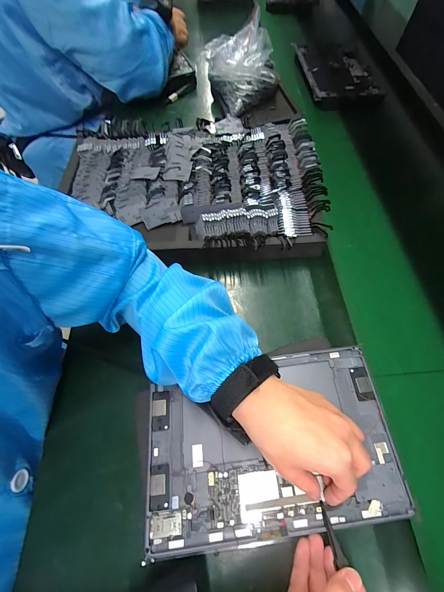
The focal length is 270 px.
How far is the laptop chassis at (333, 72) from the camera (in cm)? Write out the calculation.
Endpoints: (293, 45), (383, 96)
Physical span ≈ 27.2 cm
Span in pixels = √((383 − 293)² + (96 − 45)²) = 103 px
Distance = focal length × physical span ÷ span in pixels = 270 × 27.2 ÷ 103 = 71.3 cm
